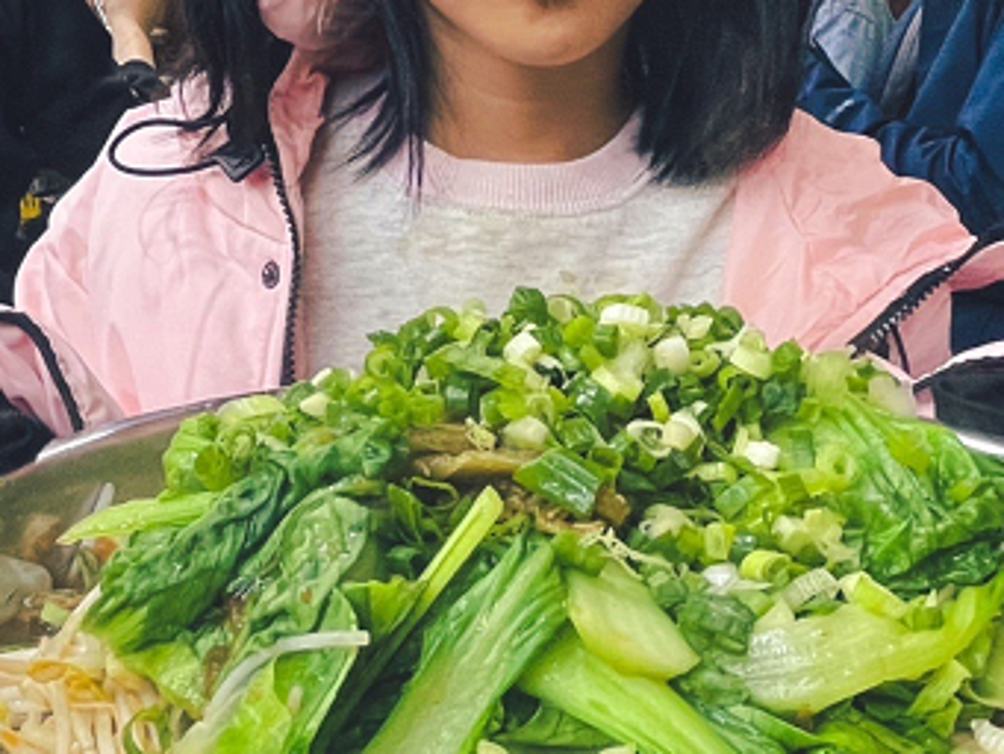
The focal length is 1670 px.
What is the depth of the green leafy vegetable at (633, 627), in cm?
32.2
